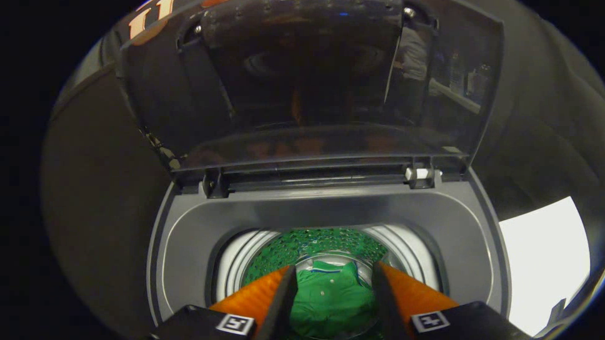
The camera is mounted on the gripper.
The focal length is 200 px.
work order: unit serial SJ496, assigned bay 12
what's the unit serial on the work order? SJ496
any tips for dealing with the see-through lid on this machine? lift or lower it gently by its edge so you don't strain the hinges.
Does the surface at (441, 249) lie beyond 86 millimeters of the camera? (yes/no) Yes.
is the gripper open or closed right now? it looks open
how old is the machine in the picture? can't tell from a photo
